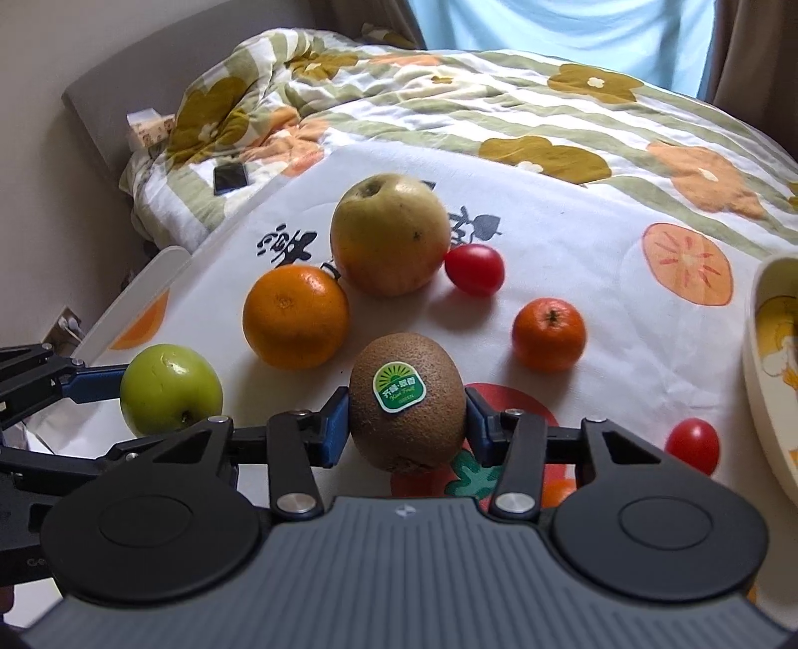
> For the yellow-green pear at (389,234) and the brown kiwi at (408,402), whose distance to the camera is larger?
yellow-green pear
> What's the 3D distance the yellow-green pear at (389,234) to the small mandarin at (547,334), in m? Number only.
0.09
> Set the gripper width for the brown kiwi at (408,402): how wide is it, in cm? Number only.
4
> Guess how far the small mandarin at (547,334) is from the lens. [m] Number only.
0.17
